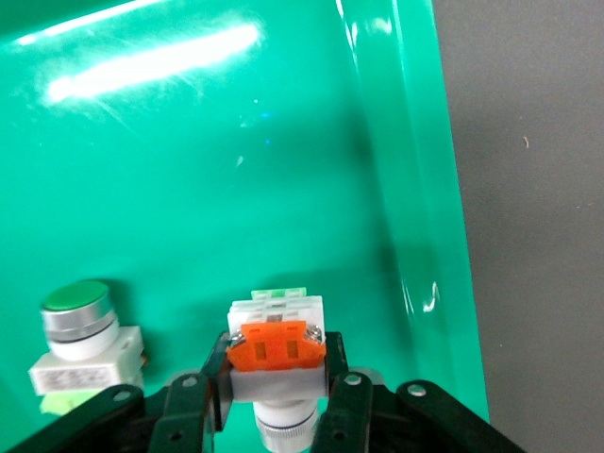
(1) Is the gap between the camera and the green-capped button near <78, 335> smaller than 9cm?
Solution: no
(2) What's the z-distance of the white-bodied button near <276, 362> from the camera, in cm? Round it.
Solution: 14cm
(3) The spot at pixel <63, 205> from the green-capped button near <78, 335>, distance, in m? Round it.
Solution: 0.06m
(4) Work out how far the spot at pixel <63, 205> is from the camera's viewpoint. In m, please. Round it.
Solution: 0.16m
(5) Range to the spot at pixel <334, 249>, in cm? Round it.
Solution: 18cm
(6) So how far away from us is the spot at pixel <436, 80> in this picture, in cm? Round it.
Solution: 13cm
